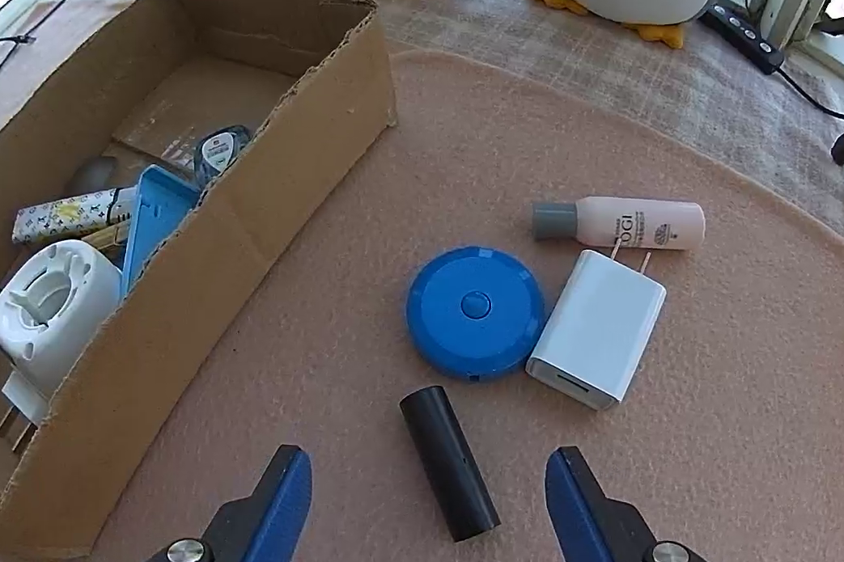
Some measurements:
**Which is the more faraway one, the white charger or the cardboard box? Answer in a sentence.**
Seen from the camera, of the white charger and the cardboard box the further one is the cardboard box.

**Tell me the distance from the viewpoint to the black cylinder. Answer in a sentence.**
The black cylinder sits 155 millimeters from the camera.

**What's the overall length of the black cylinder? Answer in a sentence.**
From one end to the other, the black cylinder is roughly 51 millimeters.

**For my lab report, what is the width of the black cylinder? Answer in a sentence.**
Side to side, the width of the black cylinder is about 16 millimeters.

